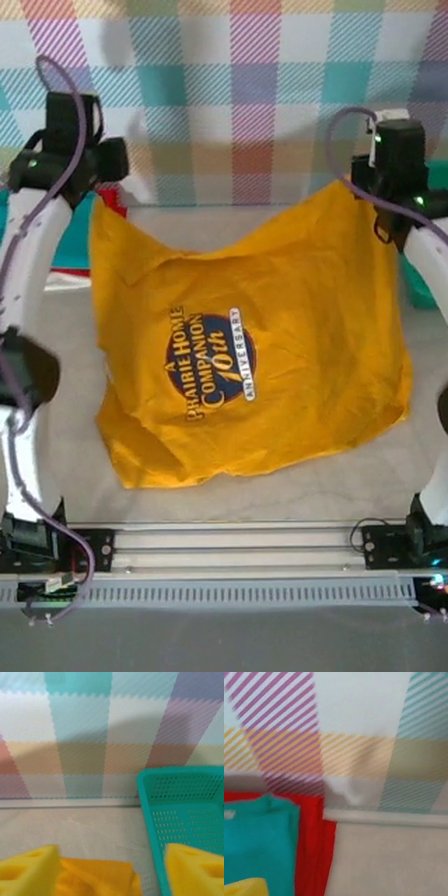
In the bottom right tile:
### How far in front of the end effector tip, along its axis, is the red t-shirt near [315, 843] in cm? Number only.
23.6

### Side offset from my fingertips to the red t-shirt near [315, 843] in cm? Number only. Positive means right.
-6.0

